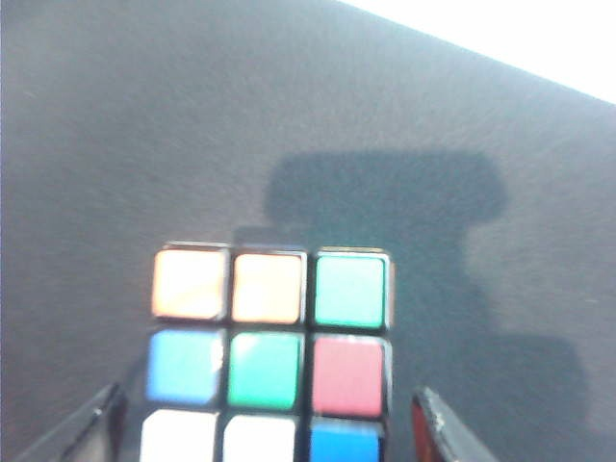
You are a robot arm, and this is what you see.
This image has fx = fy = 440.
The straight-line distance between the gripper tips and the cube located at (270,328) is 1.5 centimeters.
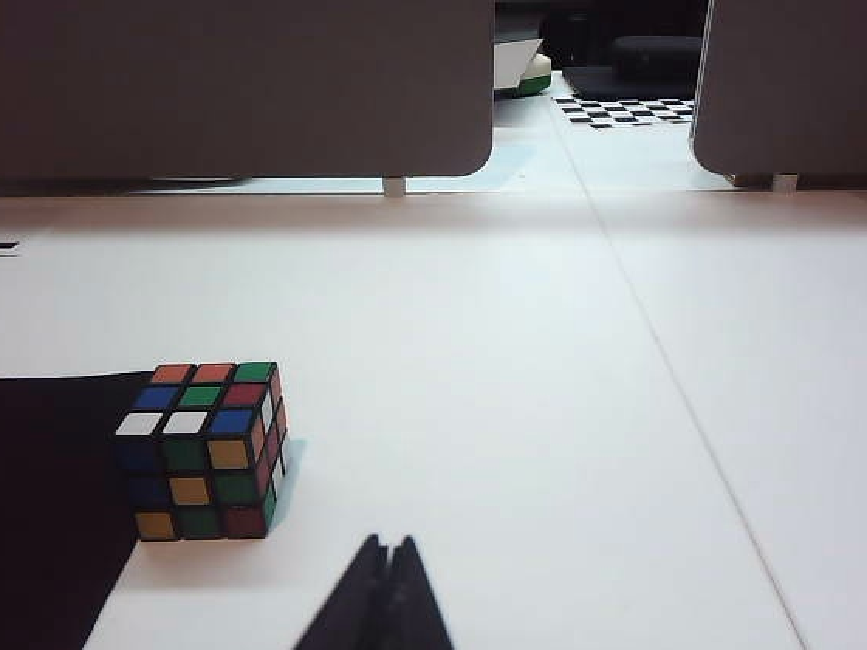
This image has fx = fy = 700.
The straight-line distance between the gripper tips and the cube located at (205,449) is 21.9 centimeters.
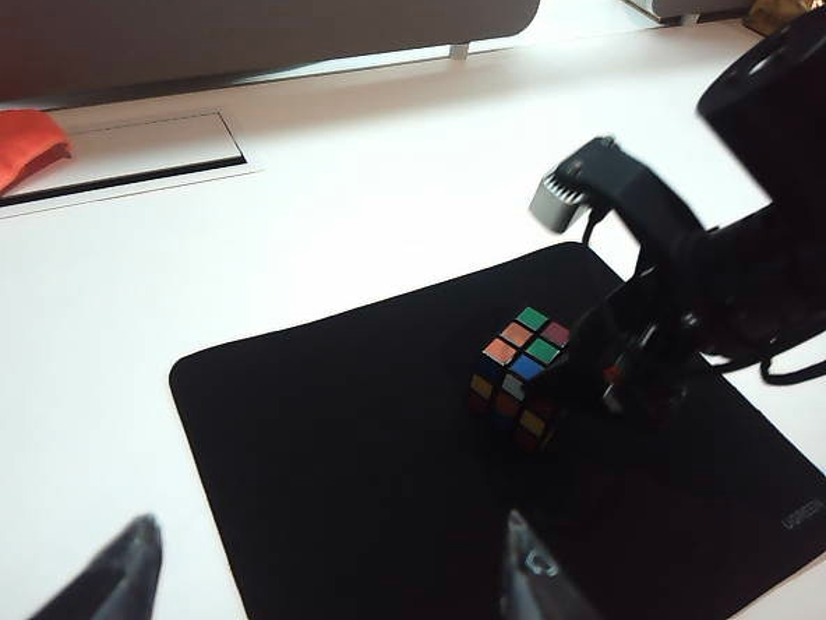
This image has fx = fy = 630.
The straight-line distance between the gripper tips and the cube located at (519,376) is 29.4 centimeters.
